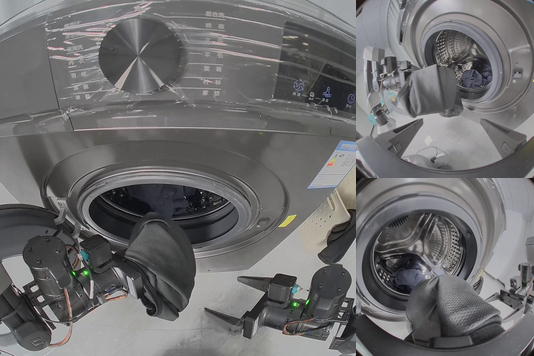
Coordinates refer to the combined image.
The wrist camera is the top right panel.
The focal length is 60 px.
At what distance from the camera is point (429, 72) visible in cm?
14.8

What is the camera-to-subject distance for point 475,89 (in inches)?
11.32

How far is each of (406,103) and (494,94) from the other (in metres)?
0.23

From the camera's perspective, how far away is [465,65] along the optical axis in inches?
19.35

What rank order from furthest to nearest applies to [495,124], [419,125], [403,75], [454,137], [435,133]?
[435,133]
[454,137]
[403,75]
[419,125]
[495,124]

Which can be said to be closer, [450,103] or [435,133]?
[450,103]

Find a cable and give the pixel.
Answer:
(433, 159)

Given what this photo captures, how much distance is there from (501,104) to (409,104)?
0.27 metres

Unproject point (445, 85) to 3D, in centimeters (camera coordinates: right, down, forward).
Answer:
(0.1, -0.9, 14.9)

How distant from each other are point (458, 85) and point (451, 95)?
23.0 cm

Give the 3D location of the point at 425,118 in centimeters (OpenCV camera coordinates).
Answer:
(-26.7, 40.3, 75.4)

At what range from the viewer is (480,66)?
43.7 centimetres

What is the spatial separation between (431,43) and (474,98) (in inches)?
11.39

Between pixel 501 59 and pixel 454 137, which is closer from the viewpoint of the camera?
pixel 501 59

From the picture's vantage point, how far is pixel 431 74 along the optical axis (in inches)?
5.69

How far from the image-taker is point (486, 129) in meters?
0.07

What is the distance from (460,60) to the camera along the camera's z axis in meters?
0.46

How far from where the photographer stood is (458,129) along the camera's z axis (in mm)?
458
